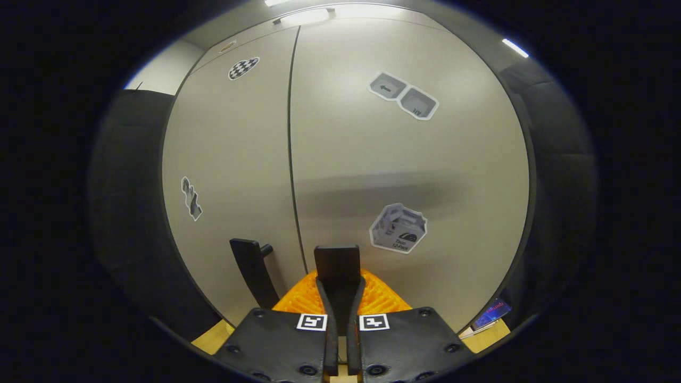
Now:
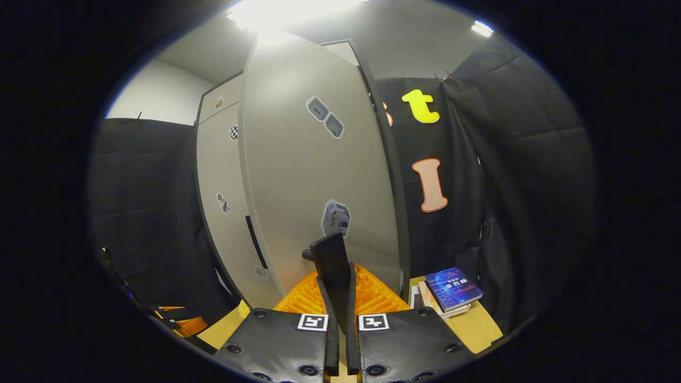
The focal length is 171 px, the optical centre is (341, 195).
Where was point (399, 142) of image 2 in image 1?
hidden
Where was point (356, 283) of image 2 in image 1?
on the gripper
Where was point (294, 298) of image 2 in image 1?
on the gripper
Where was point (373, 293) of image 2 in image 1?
on the gripper
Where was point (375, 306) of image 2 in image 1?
on the gripper
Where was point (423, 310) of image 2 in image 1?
on the gripper
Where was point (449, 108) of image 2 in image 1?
hidden
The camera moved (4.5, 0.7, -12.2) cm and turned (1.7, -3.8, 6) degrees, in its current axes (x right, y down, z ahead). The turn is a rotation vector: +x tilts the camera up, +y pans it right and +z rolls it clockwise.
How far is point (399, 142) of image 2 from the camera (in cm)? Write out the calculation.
In image 1: hidden, so can't triangulate
Depth ≈ 76.6 cm
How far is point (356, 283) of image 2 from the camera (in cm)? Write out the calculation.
In image 1: it moves with the camera, so can't triangulate
Depth ≈ 11.2 cm
